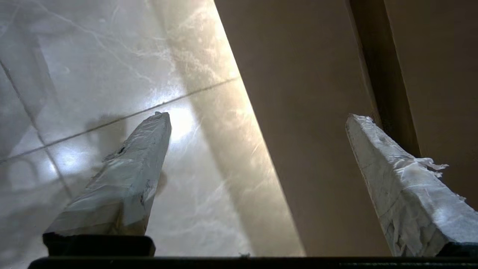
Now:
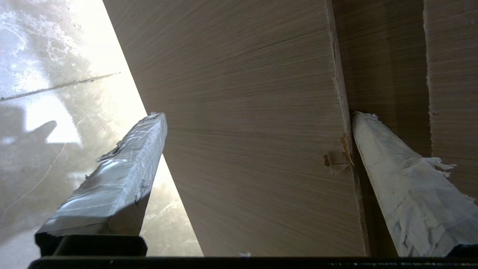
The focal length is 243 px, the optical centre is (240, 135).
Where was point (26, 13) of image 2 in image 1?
[175, 48]
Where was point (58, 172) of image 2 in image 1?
[190, 151]
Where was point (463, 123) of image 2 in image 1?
[420, 99]
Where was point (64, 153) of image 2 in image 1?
[194, 139]
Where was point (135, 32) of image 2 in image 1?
[251, 57]
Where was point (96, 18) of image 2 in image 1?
[213, 43]
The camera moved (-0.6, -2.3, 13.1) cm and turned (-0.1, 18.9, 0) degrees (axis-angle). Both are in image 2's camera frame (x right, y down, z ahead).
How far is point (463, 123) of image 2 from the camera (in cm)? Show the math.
Same point in image 1: (420, 99)
Lens distortion: small
With the camera's turn undone = (420, 99) rotated by (0.1, -18.9, 0) degrees = (317, 104)
Disparity in x = 317 - 463 = -146 px
Pixels from centre = 317 - 240 = 77 px
Depth = (focal length · move right - pixels from centre · move ahead) / disparity = (243 · (-0.6) - 77 · 13.1) / (-146) = (-145.8 - 1008.7) / (-146) = -1154.5 / (-146) = 7.9 cm
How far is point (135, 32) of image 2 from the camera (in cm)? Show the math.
Same point in image 1: (251, 57)
Lens distortion: small
With the camera's turn undone = (251, 57) rotated by (0.1, -18.9, 0) degrees = (169, 53)
Disparity in x = 169 - 135 = 34 px
Pixels from centre = 169 - 240 = -71 px
Depth = (focal length · move right - pixels from centre · move ahead) / disparity = (243 · (-0.6) - (-71) · 13.1) / 34 = (-145.8 - (-930.1)) / 34 = 784.3 / 34 = 23.1 cm
